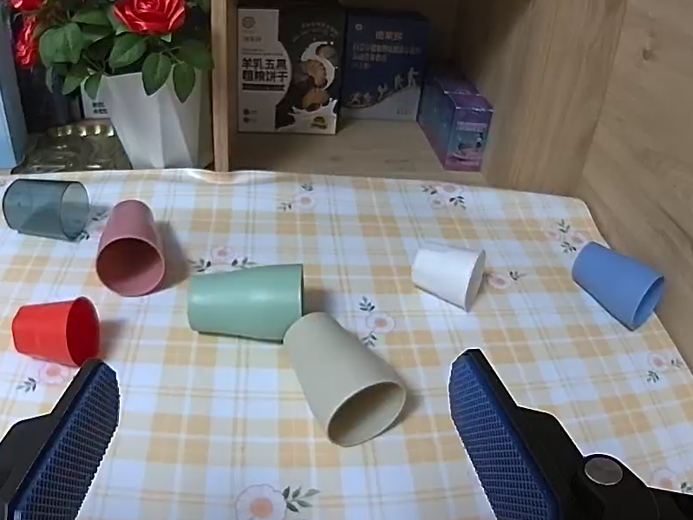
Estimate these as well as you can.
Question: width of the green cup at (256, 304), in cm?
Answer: About 6.2 cm, judging by the image.

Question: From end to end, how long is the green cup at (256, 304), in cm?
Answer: Best guess, 10.5 cm.

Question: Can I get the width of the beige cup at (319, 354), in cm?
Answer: It measures about 6.5 cm.

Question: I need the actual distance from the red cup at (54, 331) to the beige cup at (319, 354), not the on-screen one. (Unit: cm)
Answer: About 22.8 cm, straight-line.

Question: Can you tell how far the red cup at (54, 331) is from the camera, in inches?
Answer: Roughly 17.0 in.

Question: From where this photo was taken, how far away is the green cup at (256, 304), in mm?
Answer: Roughly 474 mm from the viewpoint.

